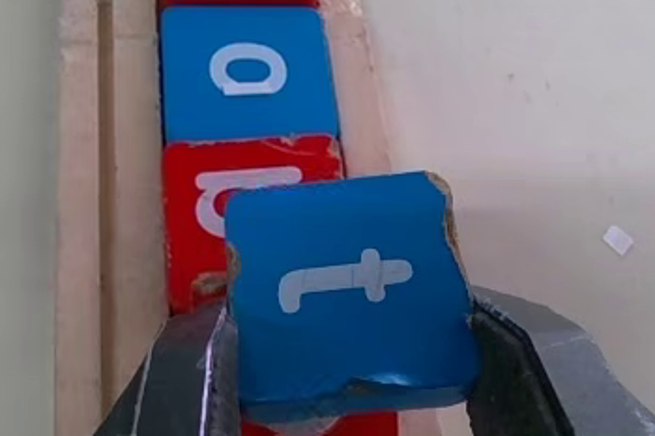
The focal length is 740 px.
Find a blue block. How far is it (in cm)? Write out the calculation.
Pixel: (246, 70)
Opposite edges: (161, 75), (330, 68)
Size in pixels = sqrt((330 - 161)^2 + (75 - 68)^2) = 169 px
Actual size: about 3.2 cm
Depth = focal length * actual size / size in pixels = 740 * 3.2 / 169 = 14.0 cm
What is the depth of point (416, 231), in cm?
9.8
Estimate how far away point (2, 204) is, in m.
0.134
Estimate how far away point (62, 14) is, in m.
0.147
